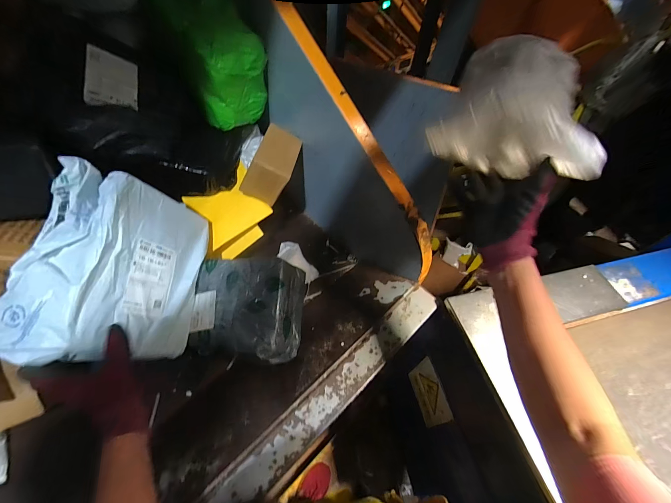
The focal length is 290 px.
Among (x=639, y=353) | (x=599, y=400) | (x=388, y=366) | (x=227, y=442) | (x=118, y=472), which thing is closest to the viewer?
(x=599, y=400)

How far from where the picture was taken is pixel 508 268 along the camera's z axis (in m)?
0.367

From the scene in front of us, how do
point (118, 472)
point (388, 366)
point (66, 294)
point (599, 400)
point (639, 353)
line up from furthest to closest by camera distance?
1. point (388, 366)
2. point (639, 353)
3. point (66, 294)
4. point (118, 472)
5. point (599, 400)

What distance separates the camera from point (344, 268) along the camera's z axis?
767 millimetres

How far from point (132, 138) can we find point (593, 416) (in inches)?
30.16

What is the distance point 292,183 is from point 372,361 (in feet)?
1.841

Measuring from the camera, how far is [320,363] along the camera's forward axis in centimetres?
55.5

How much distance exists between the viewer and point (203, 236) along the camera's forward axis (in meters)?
0.622

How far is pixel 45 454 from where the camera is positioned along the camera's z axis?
52.0cm

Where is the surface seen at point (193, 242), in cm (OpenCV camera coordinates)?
(-29.6, -1.8, 60.1)

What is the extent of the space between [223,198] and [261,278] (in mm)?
247

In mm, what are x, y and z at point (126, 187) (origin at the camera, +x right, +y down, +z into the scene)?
(-350, -107, 481)

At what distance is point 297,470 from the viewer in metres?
1.056

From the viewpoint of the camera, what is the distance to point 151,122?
53.7cm

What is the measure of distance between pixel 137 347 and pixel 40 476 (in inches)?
11.95

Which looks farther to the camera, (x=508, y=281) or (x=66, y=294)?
(x=66, y=294)

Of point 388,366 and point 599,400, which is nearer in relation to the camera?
point 599,400

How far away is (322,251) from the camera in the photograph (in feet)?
2.645

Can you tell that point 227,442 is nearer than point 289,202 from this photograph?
Yes

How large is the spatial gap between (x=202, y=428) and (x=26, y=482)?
305 mm

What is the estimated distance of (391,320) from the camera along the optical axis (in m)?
0.603

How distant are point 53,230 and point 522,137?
2.303 feet

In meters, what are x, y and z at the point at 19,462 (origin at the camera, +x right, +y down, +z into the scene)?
(-0.567, 0.380, 0.516)
